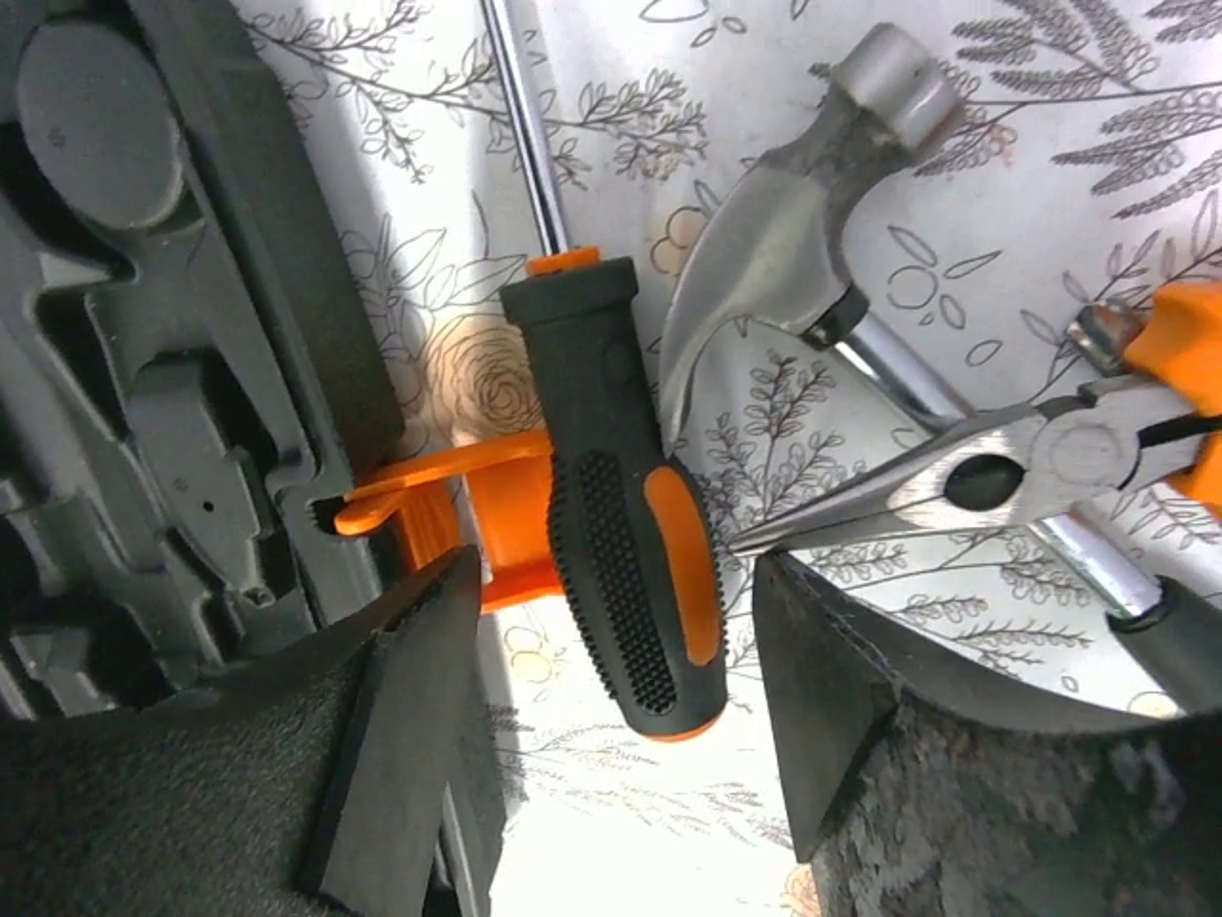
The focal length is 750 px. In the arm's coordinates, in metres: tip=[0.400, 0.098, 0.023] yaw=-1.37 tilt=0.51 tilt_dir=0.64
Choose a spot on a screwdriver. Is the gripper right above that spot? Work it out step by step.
Screwdriver: at (631, 539)
Where the gripper would land: (614, 560)
Gap right in the image ≈ 0.006 m
Gap up in the image ≈ 0.011 m
Image right, in the arm's axes = (cos(yaw), sin(yaw)) = (cos(-1.37), sin(-1.37)) = (0.199, -0.980)
Image up, in the arm's axes = (-sin(yaw), cos(yaw)) = (0.980, 0.199)
Move = gap right * image right + gap up * image up = 0.006 * (0.199, -0.980) + 0.011 * (0.980, 0.199) = (0.012, -0.004) m
Target = tip + move = (0.400, 0.098) + (0.012, -0.004) = (0.412, 0.094) m
Distance to move = sqrt(0.012^2 + (-0.004)^2) = 0.013 m
Lined up (within 0.02 m)? 0.013 < 0.02, so yes
